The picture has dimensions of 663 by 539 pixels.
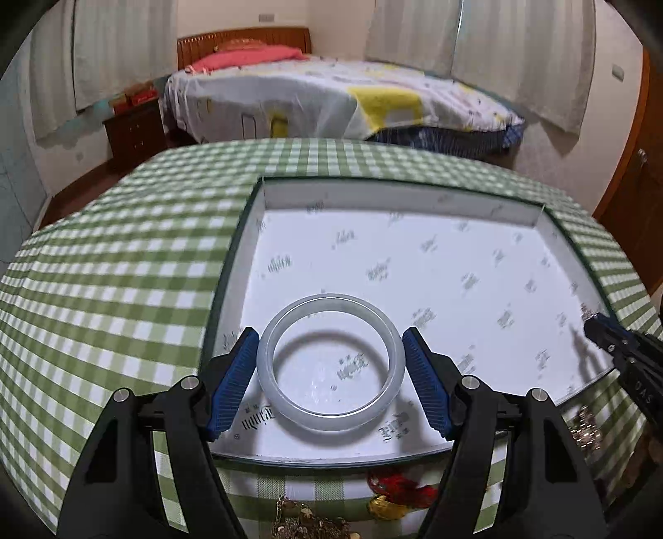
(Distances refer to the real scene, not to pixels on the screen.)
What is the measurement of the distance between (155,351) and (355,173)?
0.30 meters

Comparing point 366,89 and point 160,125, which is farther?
point 160,125

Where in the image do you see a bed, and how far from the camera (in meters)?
(332, 95), 0.413 meters

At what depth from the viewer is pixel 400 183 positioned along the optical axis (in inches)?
8.88

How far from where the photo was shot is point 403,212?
241 mm

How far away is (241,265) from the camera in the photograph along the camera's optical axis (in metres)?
0.17

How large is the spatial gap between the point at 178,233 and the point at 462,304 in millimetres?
253

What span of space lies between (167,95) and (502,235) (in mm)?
2356

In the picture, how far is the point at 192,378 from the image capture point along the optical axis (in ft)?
0.23

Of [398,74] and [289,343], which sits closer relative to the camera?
[289,343]

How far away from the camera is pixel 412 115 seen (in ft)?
1.61

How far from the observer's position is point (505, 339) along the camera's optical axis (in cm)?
15.2

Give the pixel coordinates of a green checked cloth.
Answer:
[103,269]

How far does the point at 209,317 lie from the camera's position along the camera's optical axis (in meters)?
0.12

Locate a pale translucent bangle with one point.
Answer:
(265, 365)

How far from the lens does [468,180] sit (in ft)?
1.15

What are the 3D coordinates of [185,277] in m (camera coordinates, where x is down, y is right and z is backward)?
(0.007, -0.115, -0.177)

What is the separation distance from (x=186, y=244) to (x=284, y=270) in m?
0.10

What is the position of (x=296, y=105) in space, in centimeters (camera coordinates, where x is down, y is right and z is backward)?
(-36.7, -8.2, -49.1)

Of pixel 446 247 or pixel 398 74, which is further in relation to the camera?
pixel 398 74
